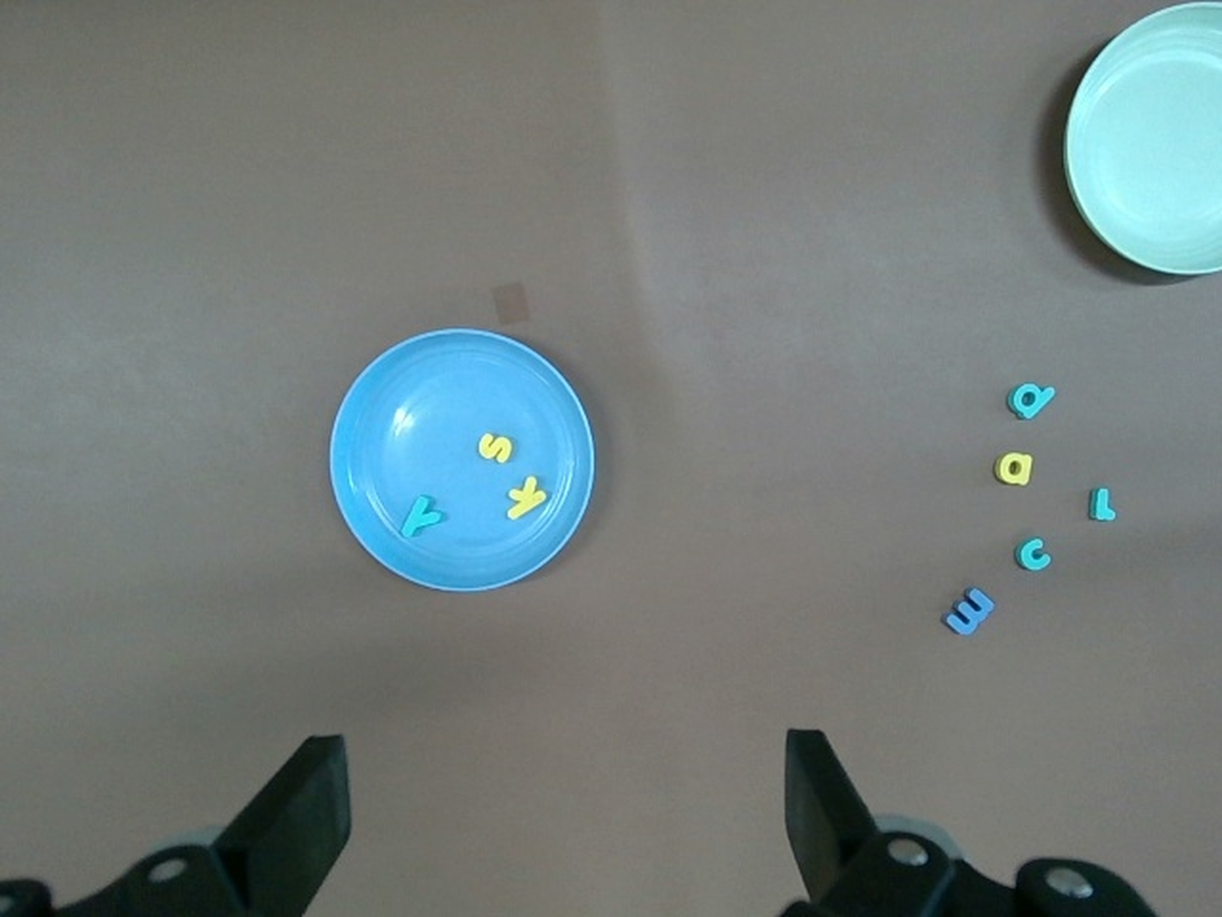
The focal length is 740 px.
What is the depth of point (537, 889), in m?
0.61
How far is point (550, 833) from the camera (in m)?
0.60
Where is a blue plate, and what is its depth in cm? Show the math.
Pixel: (451, 400)
Edges: (331, 459), (592, 459)
Size in the image = 592 - 331 = 261 px
Actual size ≈ 19.6 cm
Distance from the camera = focal length * actual size / size in the image = 740 * 19.6 / 261 = 55.6 cm
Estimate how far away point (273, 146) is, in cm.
55.6
